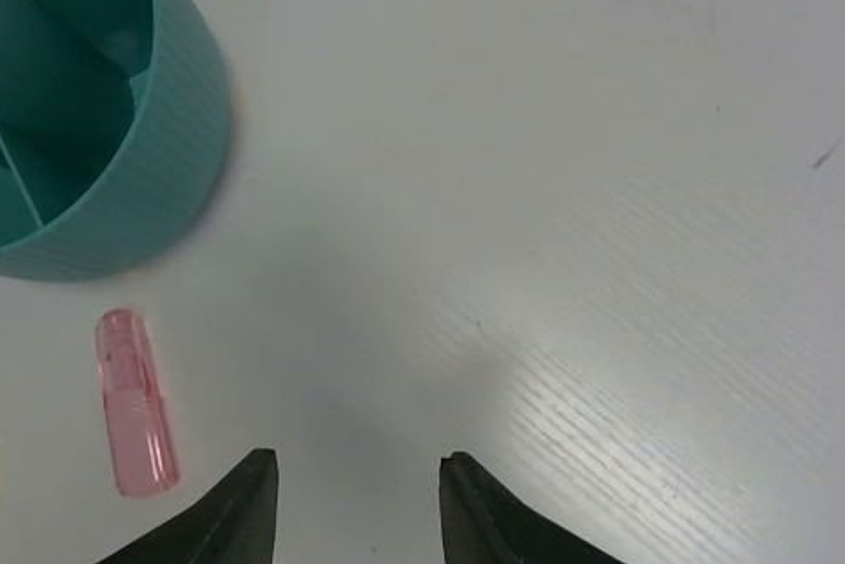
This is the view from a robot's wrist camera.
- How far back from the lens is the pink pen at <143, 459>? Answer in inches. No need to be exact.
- 12 inches
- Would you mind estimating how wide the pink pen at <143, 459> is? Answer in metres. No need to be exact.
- 0.03 metres
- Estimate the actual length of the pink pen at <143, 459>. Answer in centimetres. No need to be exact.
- 8 centimetres
